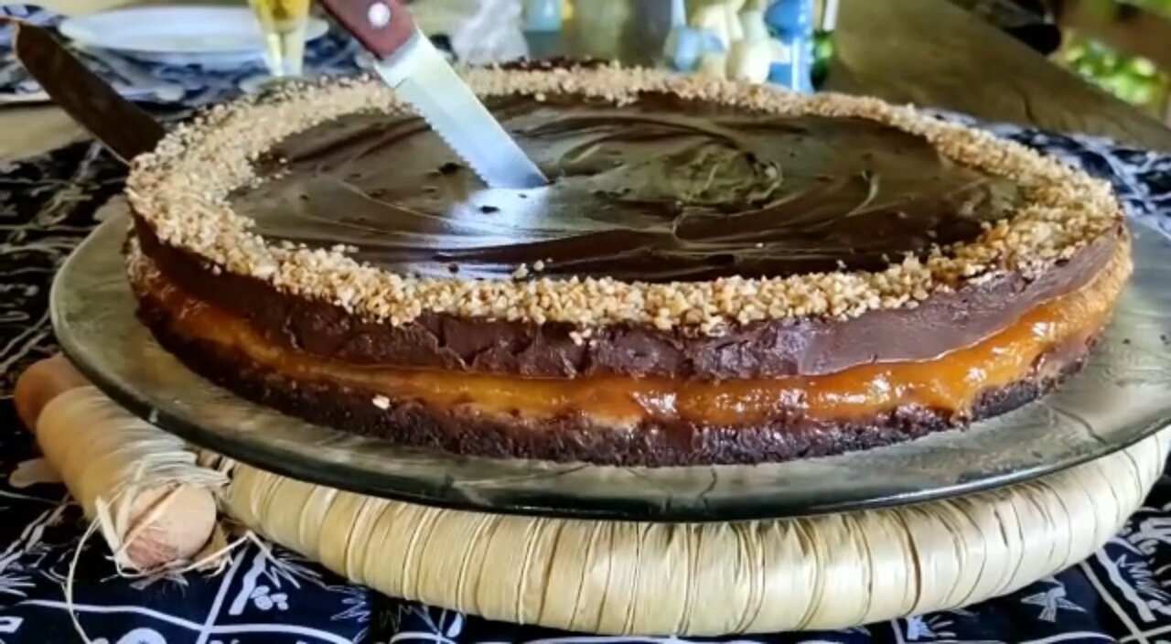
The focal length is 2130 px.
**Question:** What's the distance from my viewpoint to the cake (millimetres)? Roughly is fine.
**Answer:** 562 mm

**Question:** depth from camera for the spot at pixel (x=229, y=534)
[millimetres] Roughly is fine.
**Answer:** 554 mm

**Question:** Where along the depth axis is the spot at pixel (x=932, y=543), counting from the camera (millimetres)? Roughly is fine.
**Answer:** 526 mm

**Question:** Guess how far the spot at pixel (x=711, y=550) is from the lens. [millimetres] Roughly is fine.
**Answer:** 520 mm

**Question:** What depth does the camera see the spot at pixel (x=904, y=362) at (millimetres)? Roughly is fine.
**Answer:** 539 mm

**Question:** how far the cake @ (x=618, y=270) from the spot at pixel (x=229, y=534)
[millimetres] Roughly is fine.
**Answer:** 123 mm

